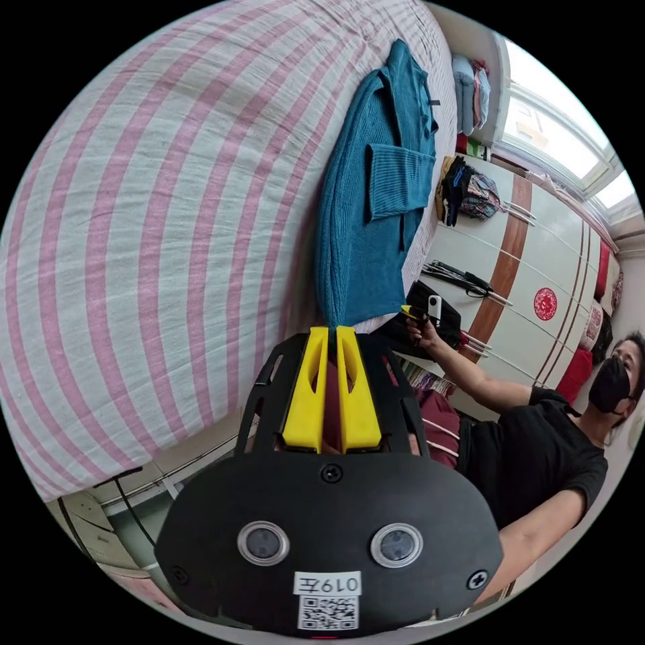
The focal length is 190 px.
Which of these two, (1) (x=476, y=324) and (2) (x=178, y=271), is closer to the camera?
(2) (x=178, y=271)

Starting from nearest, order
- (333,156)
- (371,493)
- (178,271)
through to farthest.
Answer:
(371,493)
(178,271)
(333,156)

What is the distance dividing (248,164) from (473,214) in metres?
2.218

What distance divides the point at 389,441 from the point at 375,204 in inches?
14.33

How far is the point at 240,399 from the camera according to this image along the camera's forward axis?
0.746ft

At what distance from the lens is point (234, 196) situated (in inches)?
4.78

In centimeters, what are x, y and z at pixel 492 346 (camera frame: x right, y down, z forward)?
(183.1, 20.9, 158.0)

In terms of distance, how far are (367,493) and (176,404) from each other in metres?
0.185

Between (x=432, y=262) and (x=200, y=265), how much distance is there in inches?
85.03

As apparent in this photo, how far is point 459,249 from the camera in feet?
5.223

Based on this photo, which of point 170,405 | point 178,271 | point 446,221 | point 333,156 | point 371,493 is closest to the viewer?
point 371,493

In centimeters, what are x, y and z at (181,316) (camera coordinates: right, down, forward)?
(-11.4, -0.9, 12.3)

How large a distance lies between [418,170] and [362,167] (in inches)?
14.62

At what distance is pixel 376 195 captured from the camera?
11.26 inches

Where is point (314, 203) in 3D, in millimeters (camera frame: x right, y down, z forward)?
(-14, -148, 197)

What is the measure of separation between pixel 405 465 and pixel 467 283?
7.028 ft

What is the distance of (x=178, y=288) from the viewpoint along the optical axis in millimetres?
114

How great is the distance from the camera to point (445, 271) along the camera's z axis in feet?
5.571

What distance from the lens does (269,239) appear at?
0.173m

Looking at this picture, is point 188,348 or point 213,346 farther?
point 213,346

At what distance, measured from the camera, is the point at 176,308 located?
117 mm

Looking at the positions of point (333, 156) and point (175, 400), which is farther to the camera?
point (333, 156)

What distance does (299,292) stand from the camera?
0.249 metres
